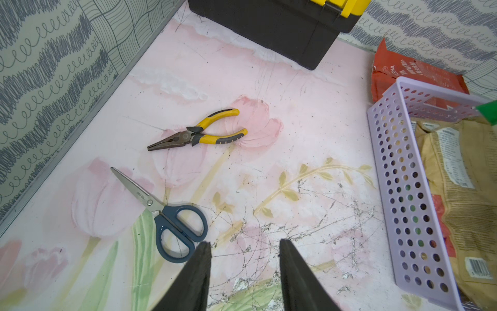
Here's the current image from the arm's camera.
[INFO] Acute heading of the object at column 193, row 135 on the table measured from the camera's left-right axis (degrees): 17
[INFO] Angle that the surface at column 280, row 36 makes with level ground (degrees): 82
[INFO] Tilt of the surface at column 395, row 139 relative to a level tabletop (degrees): 83
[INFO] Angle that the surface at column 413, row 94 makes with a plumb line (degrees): 3
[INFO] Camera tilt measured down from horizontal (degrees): 66
